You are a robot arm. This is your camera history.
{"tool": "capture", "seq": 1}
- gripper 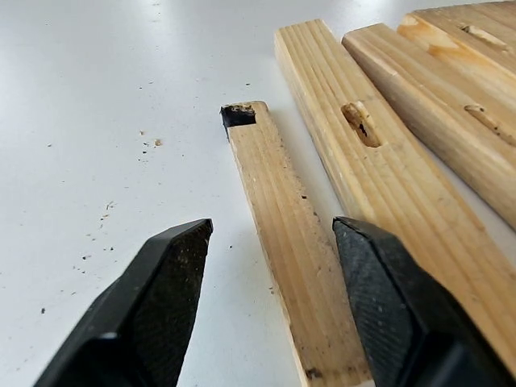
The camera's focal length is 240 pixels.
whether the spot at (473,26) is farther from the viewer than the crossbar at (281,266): Yes.
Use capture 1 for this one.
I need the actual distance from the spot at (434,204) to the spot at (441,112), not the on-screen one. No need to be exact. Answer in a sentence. The Euclidean distance from the spot at (434,204) to the spot at (441,112) measures 60 millimeters.
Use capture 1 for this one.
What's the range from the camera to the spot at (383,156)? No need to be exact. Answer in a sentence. Along the camera's viewing axis, the spot at (383,156) is 114 millimeters out.
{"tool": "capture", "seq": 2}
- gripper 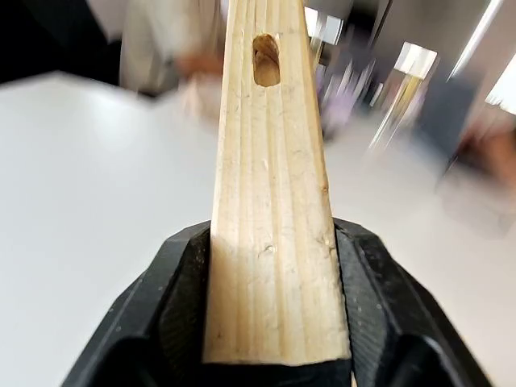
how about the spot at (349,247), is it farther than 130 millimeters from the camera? No.
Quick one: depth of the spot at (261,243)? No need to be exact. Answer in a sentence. As far as I can tell, the spot at (261,243) is 78 millimeters from the camera.
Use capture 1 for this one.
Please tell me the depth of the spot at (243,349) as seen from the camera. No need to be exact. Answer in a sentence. The distance between the lens and the spot at (243,349) is 90 millimeters.
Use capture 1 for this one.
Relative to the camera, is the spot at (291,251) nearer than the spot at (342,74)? Yes.
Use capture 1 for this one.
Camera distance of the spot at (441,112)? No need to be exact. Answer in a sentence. The camera's distance to the spot at (441,112) comes out to 129 millimeters.
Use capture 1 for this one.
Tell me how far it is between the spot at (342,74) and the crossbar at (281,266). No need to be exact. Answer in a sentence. The vector from the spot at (342,74) to the crossbar at (281,266) has a length of 124 millimeters.
